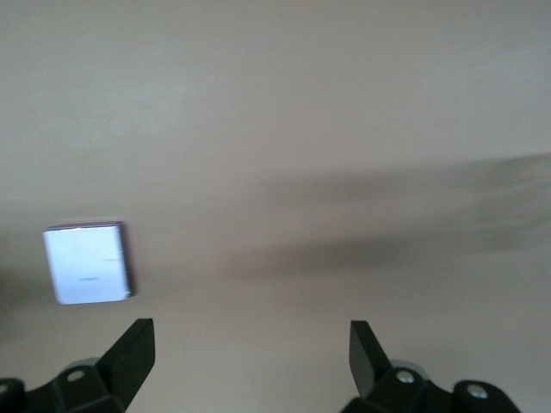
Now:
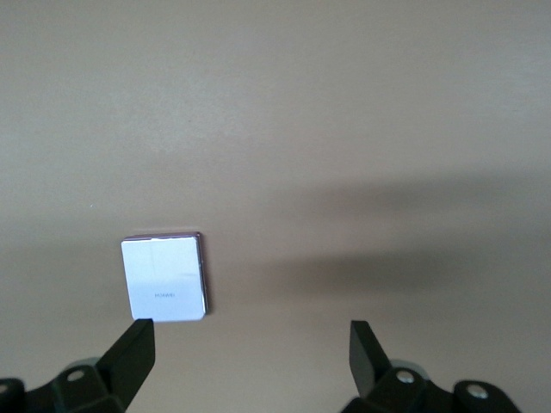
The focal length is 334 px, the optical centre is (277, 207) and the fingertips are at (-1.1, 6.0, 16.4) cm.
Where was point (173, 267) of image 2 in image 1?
[95, 253]
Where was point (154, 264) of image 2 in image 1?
[77, 251]
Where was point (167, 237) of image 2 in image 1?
[89, 226]
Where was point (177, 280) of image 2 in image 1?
[100, 266]
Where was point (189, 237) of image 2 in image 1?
[111, 226]
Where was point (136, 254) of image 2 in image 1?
[59, 242]
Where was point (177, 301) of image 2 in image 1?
[100, 284]
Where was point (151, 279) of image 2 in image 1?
[74, 264]
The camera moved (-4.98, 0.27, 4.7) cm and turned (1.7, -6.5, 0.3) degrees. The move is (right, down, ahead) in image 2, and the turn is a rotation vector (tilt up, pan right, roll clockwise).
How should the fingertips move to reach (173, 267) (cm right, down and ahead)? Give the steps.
Same point in image 1: (95, 253)
Lens distortion: small
Without the rotation = (95, 253) rotated by (-1.7, 6.5, -0.3) degrees = (141, 261)
Parallax in x = 141 - 173 = -32 px
Pixels from centre = 141 - 277 = -136 px
Depth = (focal length * move right - pixels from centre * move ahead) / parallax = (334 * (-4.98) - (-136) * 4.7) / (-32) = (-1663.32 - (-639.2)) / (-32) = -1024.12 / (-32) = 32.0 cm
Right of the camera = (x - centre x) * depth / focal length = (173 - 277) * 32.0 / 334 = -10.0 cm
Down from the camera = (y - centre y) * depth / focal length = (267 - 207) * 32.0 / 334 = 5.7 cm
From the fingertips = (right, down, depth) - fingertips = (-10.0, 5.7, 32.0) - (-1.1, 6.0, 16.4) = (-8.9, -0.3, 15.6) cm
Would the fingertips close on that exact spot? no
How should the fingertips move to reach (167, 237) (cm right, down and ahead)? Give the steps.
Same point in image 1: (89, 226)
Lens distortion: small
Without the rotation = (89, 226) rotated by (-1.7, 6.5, -0.3) degrees = (136, 236)
Parallax in x = 136 - 167 = -31 px
Pixels from centre = 136 - 277 = -141 px
Depth = (focal length * move right - pixels from centre * move ahead) / parallax = (334 * (-4.98) - (-141) * 4.7) / (-31) = (-1663.32 - (-662.7)) / (-31) = -1000.62 / (-31) = 32.3 cm
Right of the camera = (x - centre x) * depth / focal length = (167 - 277) * 32.3 / 334 = -10.6 cm
Down from the camera = (y - centre y) * depth / focal length = (237 - 207) * 32.3 / 334 = 2.9 cm
From the fingertips = (right, down, depth) - fingertips = (-10.6, 2.9, 32.3) - (-1.1, 6.0, 16.4) = (-9.5, -3.1, 15.9) cm
Would the fingertips close on that exact spot? no
